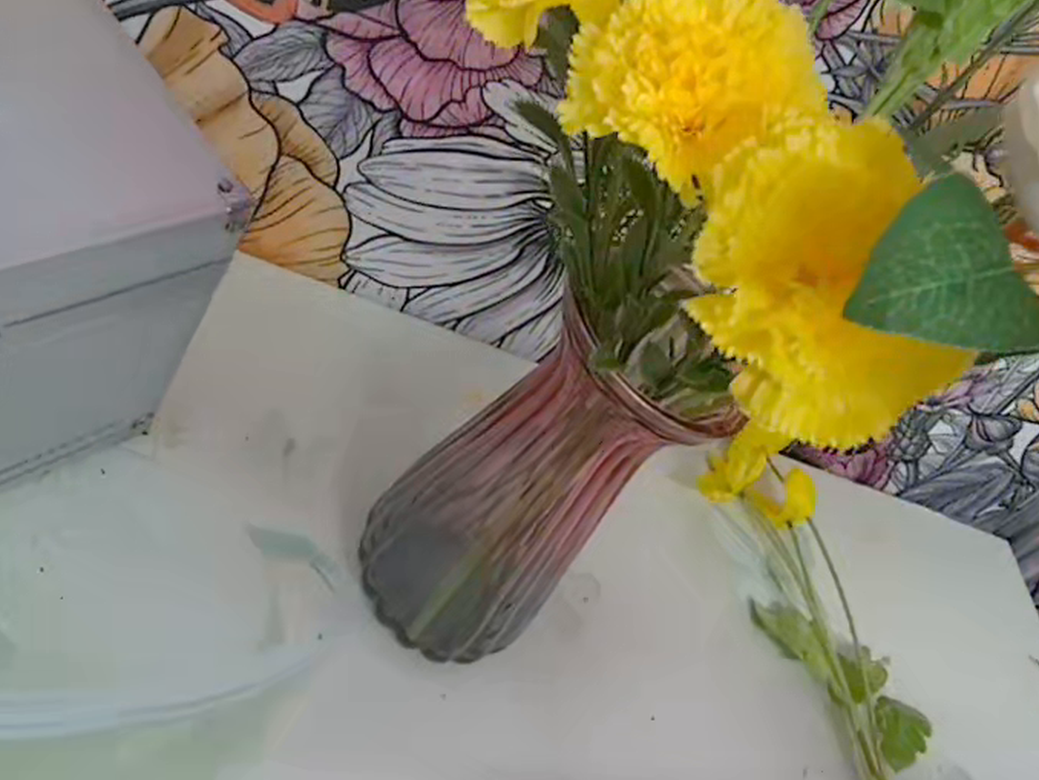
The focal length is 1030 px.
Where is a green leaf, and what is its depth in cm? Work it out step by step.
Location: (941, 287)
Opposite edges: (939, 341), (972, 182)
Span in the image = √((972 - 939)² + (341 - 182)²) = 162 px
Actual span ≈ 3.2 cm
Depth = focal length × actual span / span in the image = 1030 × 3.2 / 162 = 20.3 cm
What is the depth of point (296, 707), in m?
0.492
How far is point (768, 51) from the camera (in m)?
0.282
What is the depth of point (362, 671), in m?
0.523
